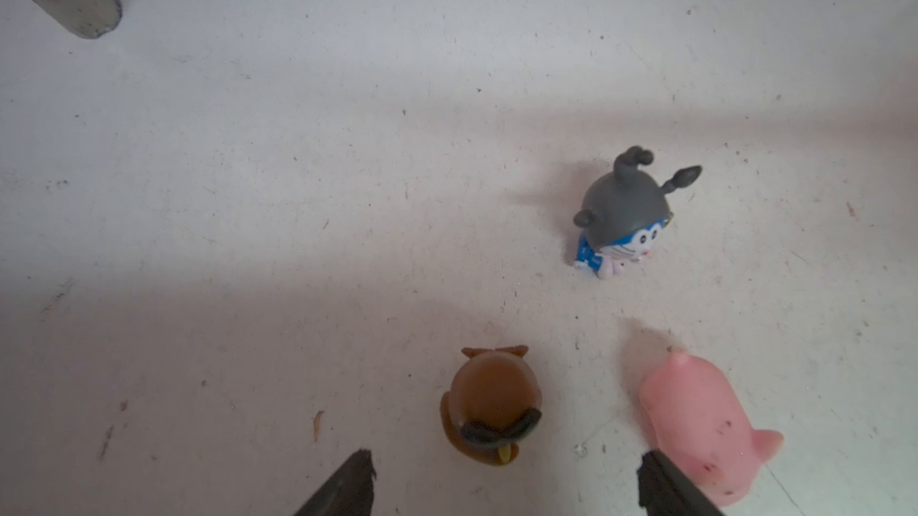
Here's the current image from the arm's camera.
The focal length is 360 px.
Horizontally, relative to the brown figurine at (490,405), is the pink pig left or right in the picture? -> right
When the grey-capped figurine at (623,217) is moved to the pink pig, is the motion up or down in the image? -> down
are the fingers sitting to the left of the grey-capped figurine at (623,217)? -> Yes
